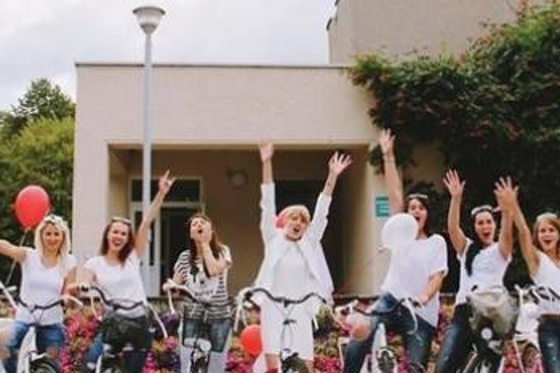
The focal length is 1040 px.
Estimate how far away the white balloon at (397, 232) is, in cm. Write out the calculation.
Edge pixels: (399, 213), (398, 250)
True size ≈ 27.1 cm
Size in the image = √((399 - 398)² + (250 - 213)²) = 37 px
Depth = focal length · true size / size in the image = 1040 · 27.1 / 37 = 761.7 cm
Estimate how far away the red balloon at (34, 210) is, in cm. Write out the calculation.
Edge pixels: (32, 184), (32, 229)
True size ≈ 37.6 cm
Size in the image = 229 - 184 = 45 px
Depth = focal length · true size / size in the image = 1040 · 37.6 / 45 = 869.0 cm
